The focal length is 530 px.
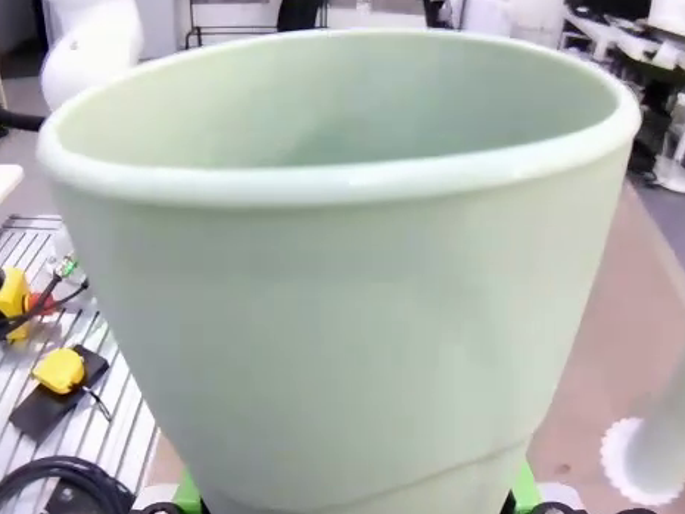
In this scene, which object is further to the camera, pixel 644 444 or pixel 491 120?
pixel 644 444

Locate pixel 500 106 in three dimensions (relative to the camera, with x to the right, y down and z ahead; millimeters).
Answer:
(30, -30, 99)

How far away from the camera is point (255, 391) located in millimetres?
59

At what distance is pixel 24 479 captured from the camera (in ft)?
1.677

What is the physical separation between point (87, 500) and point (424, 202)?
59.9 cm

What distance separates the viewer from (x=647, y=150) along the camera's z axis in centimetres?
270.6

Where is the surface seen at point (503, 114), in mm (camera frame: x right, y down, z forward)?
(31, -28, 98)

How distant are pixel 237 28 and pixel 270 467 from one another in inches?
162.22

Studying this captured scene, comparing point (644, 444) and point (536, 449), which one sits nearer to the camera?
point (644, 444)

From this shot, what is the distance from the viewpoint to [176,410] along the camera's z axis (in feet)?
0.226

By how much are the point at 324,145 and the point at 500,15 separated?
3749 mm

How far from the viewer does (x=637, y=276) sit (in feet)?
2.068

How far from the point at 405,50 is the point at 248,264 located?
77mm

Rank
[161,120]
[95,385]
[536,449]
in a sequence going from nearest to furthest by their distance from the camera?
[161,120] → [536,449] → [95,385]

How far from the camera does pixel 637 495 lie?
394 mm

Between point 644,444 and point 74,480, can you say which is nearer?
point 644,444

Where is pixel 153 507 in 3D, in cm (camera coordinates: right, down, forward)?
(-4.0, 5.2, 9.9)

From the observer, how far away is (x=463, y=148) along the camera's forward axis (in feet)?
0.353

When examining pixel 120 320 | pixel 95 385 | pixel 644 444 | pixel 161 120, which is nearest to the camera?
pixel 120 320

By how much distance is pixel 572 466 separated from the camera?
41.9 centimetres

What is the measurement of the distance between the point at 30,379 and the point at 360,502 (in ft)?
2.343

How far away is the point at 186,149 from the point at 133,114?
15mm

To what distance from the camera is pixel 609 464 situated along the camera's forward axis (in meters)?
0.418
